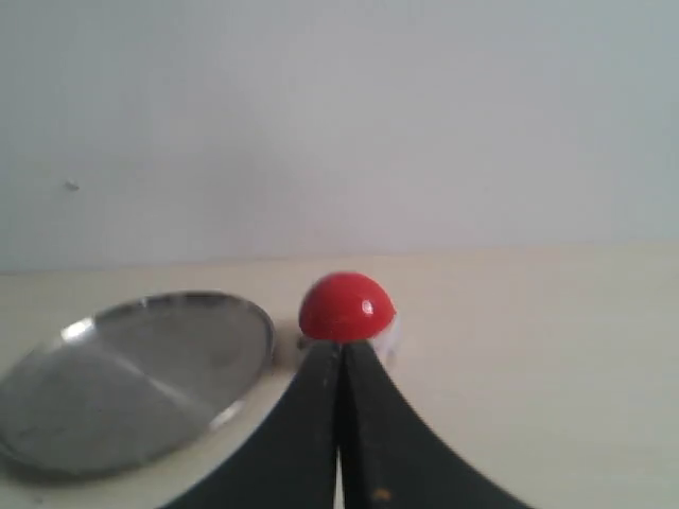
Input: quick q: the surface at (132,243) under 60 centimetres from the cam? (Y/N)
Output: N
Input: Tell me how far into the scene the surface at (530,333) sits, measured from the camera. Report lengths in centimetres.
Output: 50.9 centimetres
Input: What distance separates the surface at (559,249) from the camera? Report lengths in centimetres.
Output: 66.8 centimetres
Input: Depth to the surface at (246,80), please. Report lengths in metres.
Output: 0.631 metres
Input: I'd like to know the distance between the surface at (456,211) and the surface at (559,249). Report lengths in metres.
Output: 0.137 metres
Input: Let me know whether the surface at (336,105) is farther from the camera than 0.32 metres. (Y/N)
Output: Y
